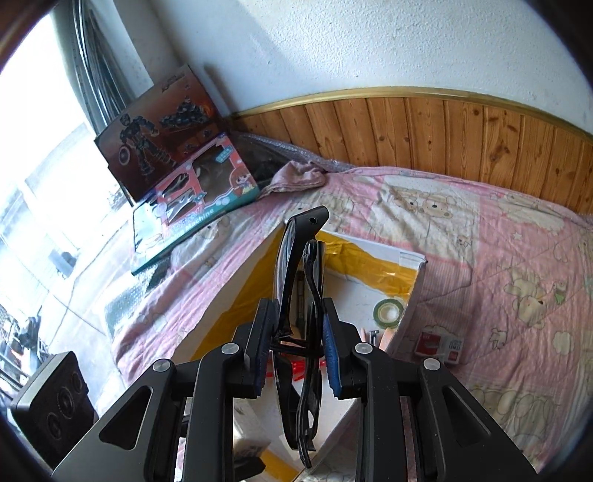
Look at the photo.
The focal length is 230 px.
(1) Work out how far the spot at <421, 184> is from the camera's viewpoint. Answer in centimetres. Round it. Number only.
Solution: 47
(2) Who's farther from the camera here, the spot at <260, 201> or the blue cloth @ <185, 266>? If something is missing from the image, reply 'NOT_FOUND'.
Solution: NOT_FOUND
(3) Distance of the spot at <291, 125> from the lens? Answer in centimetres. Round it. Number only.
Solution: 62
